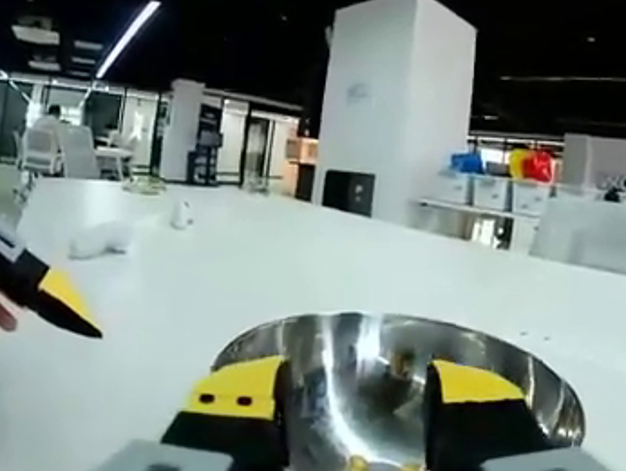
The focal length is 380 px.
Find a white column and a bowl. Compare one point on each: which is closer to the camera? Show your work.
White column: at (393, 105), depth: about 306.5 cm
Bowl: at (549, 399), depth: about 17.6 cm
Comparison: 17.6 < 306.5
Answer: bowl
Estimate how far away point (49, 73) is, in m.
4.93
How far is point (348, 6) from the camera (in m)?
3.60
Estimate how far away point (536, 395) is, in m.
0.18
